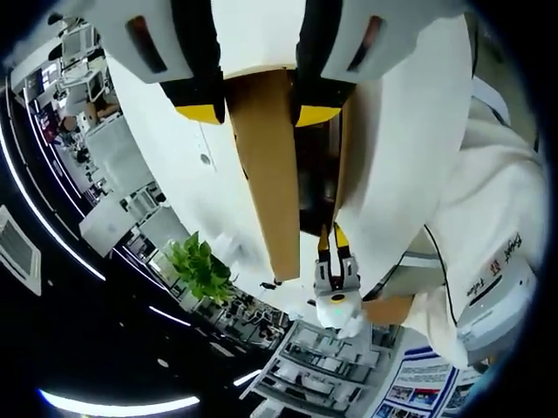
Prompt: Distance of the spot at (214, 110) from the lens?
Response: Roughly 8.7 cm.

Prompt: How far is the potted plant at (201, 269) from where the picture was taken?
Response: Roughly 71.7 cm.

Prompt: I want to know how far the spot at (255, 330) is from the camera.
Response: Roughly 449.0 cm.

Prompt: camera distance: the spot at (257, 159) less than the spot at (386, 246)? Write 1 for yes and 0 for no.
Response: 1

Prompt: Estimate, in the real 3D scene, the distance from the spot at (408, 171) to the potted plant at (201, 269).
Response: Roughly 77.8 cm.

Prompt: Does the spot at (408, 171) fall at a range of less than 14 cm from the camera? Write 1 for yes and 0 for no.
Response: 0

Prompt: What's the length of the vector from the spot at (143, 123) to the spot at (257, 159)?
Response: Roughly 76.8 cm.

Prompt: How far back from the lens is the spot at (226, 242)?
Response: Roughly 84.6 cm.

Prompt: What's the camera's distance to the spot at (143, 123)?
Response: Roughly 60.4 cm.

